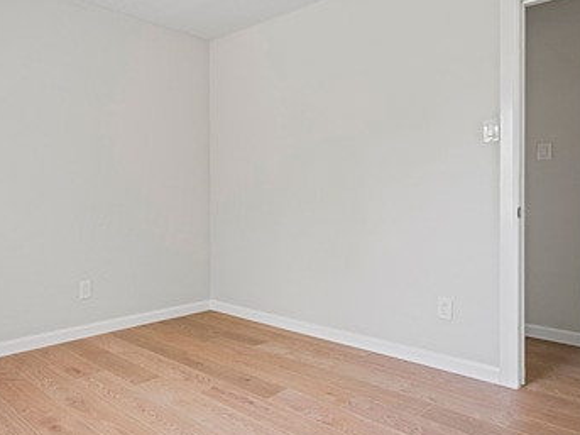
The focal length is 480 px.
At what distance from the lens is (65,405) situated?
2.26m

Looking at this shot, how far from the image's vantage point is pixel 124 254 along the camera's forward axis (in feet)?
11.7

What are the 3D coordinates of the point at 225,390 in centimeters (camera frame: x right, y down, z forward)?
(-34, 89, 252)

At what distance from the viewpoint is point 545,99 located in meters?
3.51

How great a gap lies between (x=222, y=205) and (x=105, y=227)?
1.06 metres

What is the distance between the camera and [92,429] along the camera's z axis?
205 cm

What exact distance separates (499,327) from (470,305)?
0.60ft

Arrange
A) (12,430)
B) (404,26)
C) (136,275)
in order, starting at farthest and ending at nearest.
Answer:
(136,275)
(404,26)
(12,430)

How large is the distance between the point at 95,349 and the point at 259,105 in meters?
2.16

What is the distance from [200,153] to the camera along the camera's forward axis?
4.15m

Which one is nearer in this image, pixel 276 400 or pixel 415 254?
pixel 276 400

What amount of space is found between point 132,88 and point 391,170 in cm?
202

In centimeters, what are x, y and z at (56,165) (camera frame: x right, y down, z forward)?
(-160, -36, 314)

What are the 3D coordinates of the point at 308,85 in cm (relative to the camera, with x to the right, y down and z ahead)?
(12, -97, 350)

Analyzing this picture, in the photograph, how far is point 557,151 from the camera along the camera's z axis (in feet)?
11.5

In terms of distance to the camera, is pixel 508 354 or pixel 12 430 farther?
pixel 508 354

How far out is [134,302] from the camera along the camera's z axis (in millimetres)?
3655

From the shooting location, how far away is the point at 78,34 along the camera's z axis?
322cm

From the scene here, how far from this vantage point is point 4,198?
289 cm

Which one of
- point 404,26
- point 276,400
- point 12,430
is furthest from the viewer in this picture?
point 404,26

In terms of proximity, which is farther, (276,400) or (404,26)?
(404,26)

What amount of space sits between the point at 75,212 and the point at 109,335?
0.91 meters

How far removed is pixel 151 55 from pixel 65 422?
2727 mm
